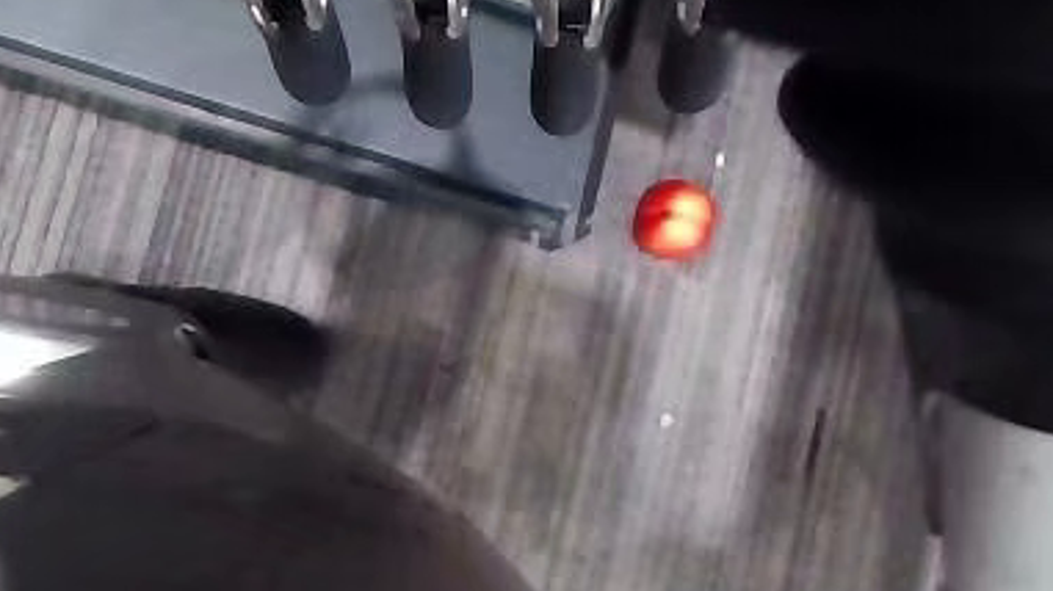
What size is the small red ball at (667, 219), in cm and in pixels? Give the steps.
Physical size ≈ 5.2 cm
Edges: (634, 219), (714, 219)
Size in pixels = 714 - 634 = 80 px
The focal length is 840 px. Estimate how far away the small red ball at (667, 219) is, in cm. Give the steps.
Depth = focal length × physical size / size in pixels = 840 × 5.2 / 80 = 54.6 cm
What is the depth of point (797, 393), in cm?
60.4
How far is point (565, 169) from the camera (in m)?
0.46
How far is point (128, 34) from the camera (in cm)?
40.4
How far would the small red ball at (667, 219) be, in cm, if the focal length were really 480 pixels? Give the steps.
Depth = focal length × physical size / size in pixels = 480 × 5.2 / 80 = 31.2 cm
